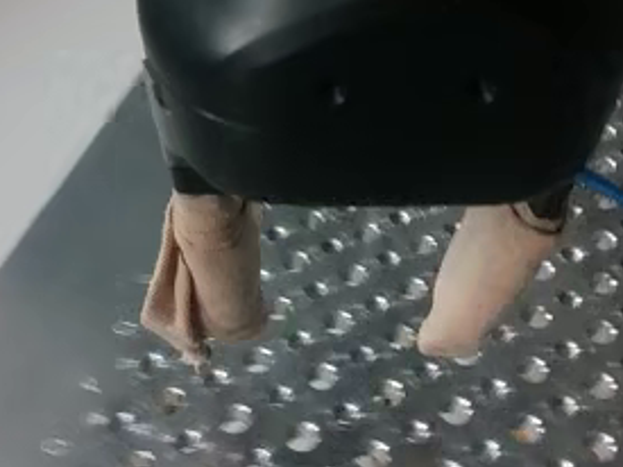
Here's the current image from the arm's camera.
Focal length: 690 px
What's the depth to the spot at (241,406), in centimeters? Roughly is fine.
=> 20 cm
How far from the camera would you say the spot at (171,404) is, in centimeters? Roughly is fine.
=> 20 cm
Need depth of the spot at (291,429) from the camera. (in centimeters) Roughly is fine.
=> 19 cm
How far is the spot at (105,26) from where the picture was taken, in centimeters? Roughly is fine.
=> 32 cm
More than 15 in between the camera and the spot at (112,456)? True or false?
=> false
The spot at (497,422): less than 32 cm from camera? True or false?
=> true
